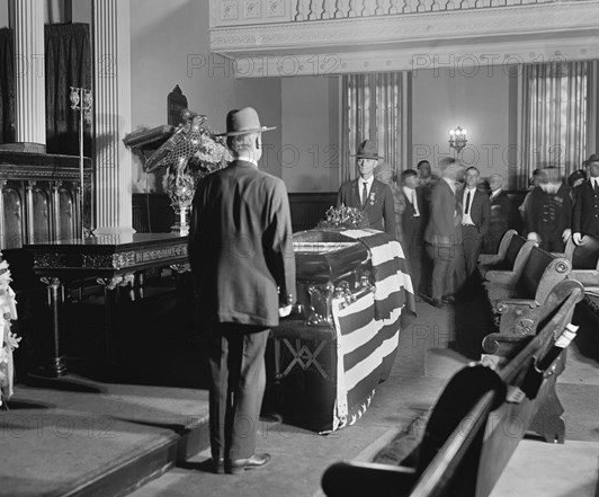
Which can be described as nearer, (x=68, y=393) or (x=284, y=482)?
(x=284, y=482)

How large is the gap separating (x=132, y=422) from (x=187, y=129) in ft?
11.8

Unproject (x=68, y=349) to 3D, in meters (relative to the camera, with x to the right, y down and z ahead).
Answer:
(-1.71, 0.75, 5.82)

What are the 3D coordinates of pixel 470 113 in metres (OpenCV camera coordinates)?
(3.50, -2.77, 16.14)

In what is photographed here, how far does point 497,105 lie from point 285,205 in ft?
43.3

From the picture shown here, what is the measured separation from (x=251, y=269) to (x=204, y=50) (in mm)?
10507

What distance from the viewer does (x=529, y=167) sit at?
50.7ft

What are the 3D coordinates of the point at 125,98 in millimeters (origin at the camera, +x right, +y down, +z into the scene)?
(-2037, -1754, 9214)

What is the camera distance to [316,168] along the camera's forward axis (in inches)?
672

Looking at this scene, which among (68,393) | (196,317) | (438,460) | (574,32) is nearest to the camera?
(438,460)

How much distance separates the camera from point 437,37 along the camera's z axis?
12634 mm

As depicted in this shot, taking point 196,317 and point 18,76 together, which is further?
point 18,76

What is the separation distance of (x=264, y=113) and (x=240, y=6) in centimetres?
315

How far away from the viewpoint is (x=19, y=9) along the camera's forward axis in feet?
30.5

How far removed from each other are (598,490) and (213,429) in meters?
1.79

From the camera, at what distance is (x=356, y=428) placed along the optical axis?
175 inches

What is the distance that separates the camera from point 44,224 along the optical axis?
7.67 meters

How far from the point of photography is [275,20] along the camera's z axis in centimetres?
1318

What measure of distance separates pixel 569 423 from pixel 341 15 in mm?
9605

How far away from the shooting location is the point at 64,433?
3.97 metres

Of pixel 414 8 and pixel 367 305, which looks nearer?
pixel 367 305

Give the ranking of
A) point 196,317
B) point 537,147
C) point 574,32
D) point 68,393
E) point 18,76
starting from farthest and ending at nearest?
point 537,147 → point 574,32 → point 18,76 → point 196,317 → point 68,393

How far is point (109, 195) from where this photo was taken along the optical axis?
9.04 meters
